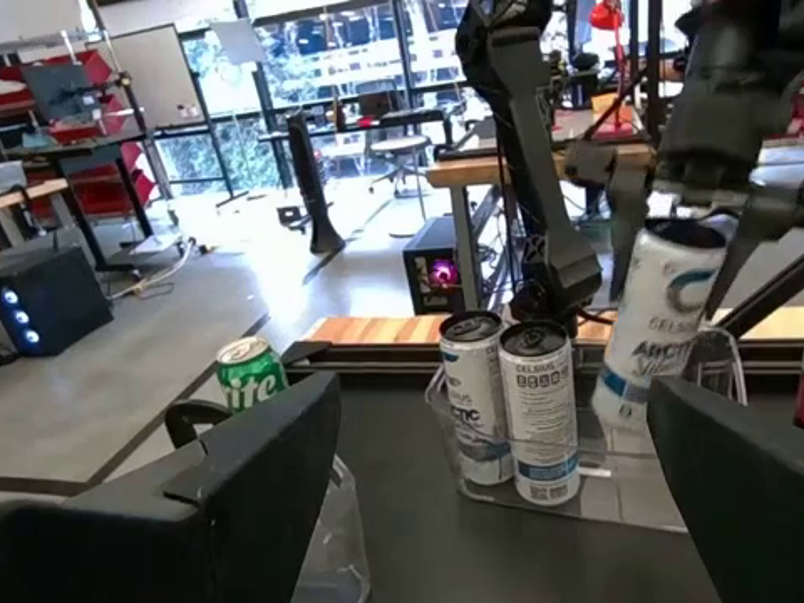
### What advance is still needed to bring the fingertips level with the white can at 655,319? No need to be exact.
Around 242 mm.

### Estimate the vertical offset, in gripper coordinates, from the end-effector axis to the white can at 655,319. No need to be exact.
Down by 76 mm.

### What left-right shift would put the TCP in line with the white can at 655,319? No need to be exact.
Right by 127 mm.

